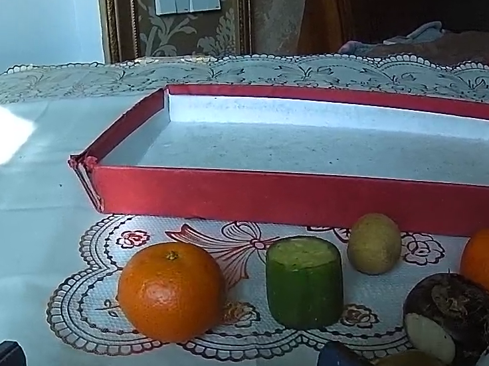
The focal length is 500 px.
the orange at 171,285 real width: 0.04 metres
